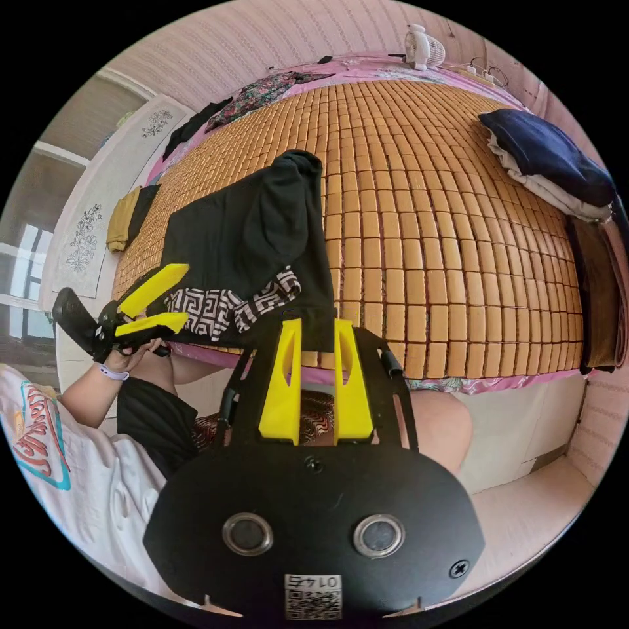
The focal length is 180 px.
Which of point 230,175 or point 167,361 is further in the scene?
point 167,361

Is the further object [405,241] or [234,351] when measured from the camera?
[234,351]

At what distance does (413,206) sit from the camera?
0.184m

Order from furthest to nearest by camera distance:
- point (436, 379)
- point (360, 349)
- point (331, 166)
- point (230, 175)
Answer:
point (230, 175) → point (331, 166) → point (436, 379) → point (360, 349)

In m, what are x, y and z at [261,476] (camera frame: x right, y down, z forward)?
(-0.015, 0.044, 0.040)

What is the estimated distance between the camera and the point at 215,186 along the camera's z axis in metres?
0.333

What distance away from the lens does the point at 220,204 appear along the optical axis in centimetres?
28.2

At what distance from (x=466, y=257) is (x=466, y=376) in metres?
0.130

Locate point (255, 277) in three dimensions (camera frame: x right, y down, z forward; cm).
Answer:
(-7.8, -5.8, 23.3)

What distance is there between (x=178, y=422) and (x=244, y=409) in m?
0.412

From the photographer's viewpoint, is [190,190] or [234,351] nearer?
[234,351]

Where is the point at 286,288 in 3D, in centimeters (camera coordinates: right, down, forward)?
(-3.2, -3.8, 21.0)

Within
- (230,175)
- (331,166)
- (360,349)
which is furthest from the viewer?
(230,175)

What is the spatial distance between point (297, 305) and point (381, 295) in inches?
3.71

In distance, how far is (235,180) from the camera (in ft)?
1.014

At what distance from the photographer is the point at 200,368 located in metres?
0.554

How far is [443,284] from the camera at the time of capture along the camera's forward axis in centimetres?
16.6

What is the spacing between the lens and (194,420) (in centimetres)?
36.0

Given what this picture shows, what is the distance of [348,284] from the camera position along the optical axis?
0.202 metres

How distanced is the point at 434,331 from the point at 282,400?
0.169 m

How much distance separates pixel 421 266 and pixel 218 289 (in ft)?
0.910

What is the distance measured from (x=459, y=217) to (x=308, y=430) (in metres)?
0.461

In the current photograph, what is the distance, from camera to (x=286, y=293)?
21.2 centimetres
